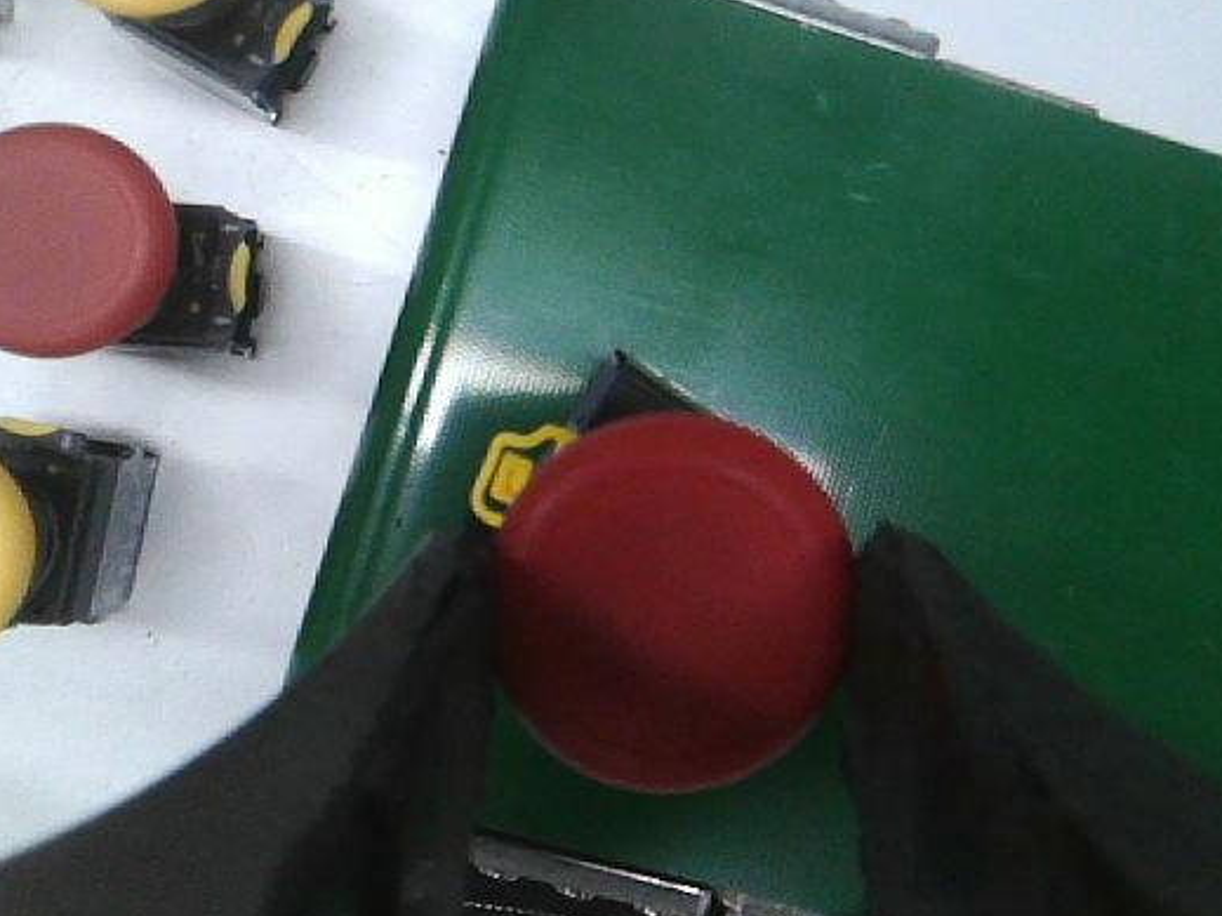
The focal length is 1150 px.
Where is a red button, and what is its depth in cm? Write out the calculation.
Pixel: (52, 224)
Opposite edges: (51, 125), (51, 354)
Span in the image = 354 - 125 = 229 px
True span: about 3.7 cm
Distance from the camera = focal length * true span / span in the image = 1150 * 3.7 / 229 = 18.6 cm
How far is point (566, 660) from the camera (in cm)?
12.1
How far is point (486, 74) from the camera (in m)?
0.206
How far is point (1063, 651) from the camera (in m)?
0.207
